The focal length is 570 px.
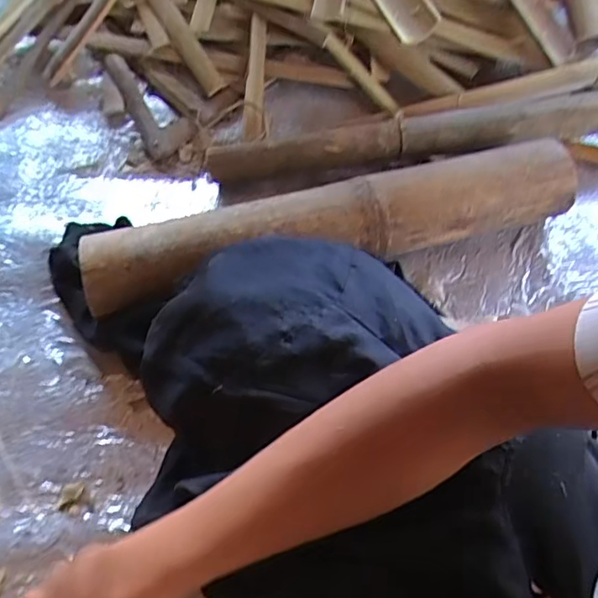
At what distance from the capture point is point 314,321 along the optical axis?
0.424 metres

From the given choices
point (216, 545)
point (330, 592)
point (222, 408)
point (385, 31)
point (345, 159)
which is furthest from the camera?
point (385, 31)

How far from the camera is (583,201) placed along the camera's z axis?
675mm

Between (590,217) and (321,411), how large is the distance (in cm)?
46.7

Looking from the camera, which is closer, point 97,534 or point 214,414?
point 214,414

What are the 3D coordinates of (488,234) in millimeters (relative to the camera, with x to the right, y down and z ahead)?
(216, -73, 649)

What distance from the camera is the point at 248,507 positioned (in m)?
0.348

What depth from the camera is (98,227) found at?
2.134ft

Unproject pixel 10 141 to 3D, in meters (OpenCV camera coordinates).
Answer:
(-0.382, -0.208, 0.754)

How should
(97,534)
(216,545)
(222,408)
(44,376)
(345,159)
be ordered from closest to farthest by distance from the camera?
(216,545), (222,408), (97,534), (44,376), (345,159)

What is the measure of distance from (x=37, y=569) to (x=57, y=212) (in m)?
0.402

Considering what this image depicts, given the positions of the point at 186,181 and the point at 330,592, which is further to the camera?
the point at 186,181

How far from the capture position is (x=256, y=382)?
413mm

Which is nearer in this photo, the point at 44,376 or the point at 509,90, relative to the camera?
the point at 44,376

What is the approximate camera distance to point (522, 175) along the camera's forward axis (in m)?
0.596

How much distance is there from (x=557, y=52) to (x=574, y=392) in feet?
2.127

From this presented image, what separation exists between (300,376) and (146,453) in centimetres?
23.9

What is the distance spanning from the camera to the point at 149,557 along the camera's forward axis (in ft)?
1.145

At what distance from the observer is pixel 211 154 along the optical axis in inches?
26.58

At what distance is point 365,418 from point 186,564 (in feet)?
0.460

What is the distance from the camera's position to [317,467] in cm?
34.4

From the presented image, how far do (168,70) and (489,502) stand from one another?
68.0 centimetres

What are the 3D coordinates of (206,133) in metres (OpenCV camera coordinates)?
(-0.119, -0.212, 0.731)
